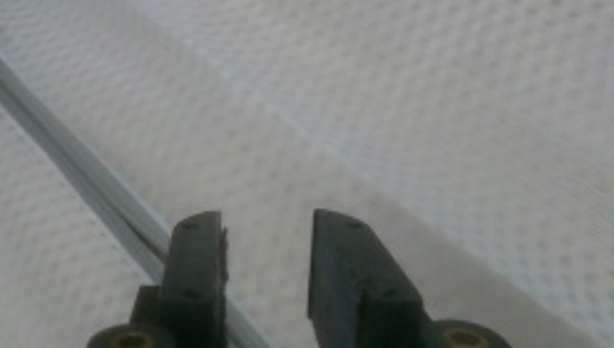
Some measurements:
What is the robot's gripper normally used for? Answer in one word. Grasping
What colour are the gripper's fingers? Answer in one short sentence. They are dark grey, almost black.
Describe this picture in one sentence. A close view of pale, dotted mesh-like material with a grey strip running diagonally across the left side, and two dark gripper fingers at the bottom.
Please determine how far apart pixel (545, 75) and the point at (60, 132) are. About 17.4 cm.
